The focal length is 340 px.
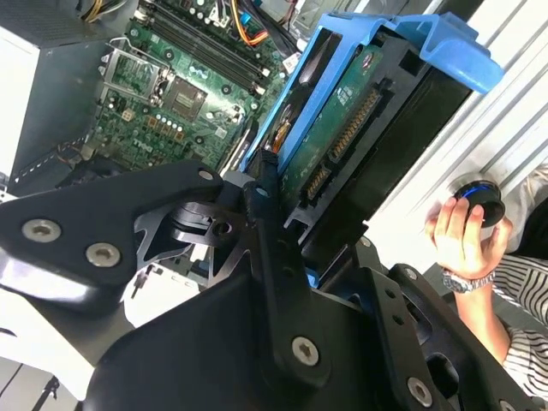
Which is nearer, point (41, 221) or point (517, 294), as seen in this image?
point (41, 221)

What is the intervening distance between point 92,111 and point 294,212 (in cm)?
40.1

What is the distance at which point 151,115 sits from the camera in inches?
16.74

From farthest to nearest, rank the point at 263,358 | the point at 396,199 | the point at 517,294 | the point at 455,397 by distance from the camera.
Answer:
the point at 517,294
the point at 396,199
the point at 455,397
the point at 263,358

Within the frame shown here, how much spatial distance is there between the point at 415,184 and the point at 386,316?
441mm

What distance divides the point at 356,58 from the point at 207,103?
0.324m

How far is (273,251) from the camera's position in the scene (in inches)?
3.40

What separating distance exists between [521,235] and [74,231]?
86.6 cm

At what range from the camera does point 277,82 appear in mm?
400

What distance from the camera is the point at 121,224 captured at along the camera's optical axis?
0.249 feet

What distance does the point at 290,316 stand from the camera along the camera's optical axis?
0.069 m

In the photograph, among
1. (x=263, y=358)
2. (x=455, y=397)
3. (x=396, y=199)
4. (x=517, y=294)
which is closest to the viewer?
(x=263, y=358)

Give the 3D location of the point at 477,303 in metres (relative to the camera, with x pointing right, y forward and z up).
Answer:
(0.341, 0.560, -0.166)

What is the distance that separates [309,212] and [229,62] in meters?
0.318

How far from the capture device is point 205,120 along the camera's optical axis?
0.427m

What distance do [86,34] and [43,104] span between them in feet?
0.290

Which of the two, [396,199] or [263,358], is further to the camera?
[396,199]

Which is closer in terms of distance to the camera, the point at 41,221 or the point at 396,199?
the point at 41,221

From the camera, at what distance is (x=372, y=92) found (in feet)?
0.334

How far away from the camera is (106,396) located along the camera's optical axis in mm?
51

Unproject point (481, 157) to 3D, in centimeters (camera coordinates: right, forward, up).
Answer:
(28.6, 46.0, 6.3)

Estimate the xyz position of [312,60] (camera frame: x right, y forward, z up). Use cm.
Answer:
(2.1, 17.8, 7.5)

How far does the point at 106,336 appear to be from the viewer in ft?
0.208
